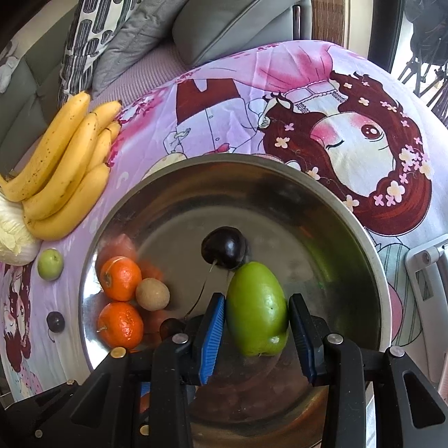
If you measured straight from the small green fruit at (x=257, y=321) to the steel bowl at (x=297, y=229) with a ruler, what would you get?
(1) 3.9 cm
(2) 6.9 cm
2
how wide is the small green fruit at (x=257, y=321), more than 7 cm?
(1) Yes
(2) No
2
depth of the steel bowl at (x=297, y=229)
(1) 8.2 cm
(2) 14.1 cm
2
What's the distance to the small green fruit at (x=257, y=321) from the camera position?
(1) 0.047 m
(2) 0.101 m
2
